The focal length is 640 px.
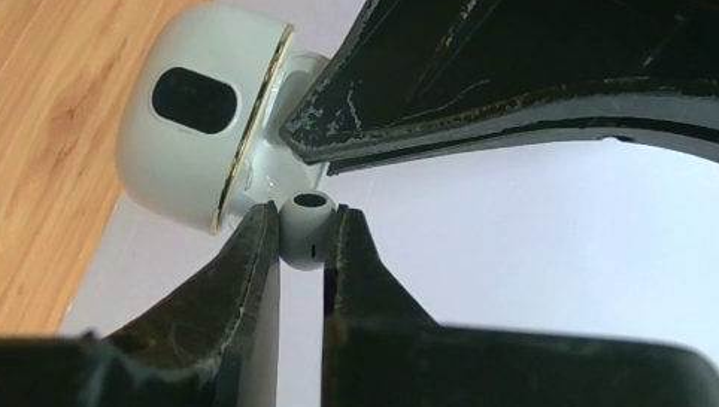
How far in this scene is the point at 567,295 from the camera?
0.62 meters

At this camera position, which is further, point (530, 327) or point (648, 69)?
point (530, 327)

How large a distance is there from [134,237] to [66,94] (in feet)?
0.61

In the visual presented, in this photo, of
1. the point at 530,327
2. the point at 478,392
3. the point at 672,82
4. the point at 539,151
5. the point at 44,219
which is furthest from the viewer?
the point at 539,151

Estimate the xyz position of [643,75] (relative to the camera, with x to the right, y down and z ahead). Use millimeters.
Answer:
(56, -26, 129)

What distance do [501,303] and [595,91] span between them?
50.4cm

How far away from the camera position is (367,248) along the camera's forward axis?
116mm

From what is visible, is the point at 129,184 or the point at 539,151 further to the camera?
the point at 539,151

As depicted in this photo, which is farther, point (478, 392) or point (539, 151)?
point (539, 151)

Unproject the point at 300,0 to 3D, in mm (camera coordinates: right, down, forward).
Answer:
(-68, -233, 716)

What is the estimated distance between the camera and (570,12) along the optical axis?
13.8 centimetres

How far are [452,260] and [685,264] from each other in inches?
8.82

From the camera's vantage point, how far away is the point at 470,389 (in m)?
0.03

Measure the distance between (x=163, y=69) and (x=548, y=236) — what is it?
55.3 centimetres

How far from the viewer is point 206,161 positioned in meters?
0.14

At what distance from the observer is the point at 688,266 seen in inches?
25.13

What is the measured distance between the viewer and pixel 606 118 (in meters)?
0.15

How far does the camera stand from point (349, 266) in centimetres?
10.6

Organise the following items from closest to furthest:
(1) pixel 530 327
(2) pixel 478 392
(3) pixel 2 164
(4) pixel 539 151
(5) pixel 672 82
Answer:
(2) pixel 478 392, (5) pixel 672 82, (3) pixel 2 164, (1) pixel 530 327, (4) pixel 539 151

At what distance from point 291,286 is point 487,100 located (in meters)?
0.07

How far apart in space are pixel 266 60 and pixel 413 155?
46 mm

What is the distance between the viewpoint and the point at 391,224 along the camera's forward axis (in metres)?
0.63

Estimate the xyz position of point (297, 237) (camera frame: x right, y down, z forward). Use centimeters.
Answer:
(-1.2, 0.6, 12.3)
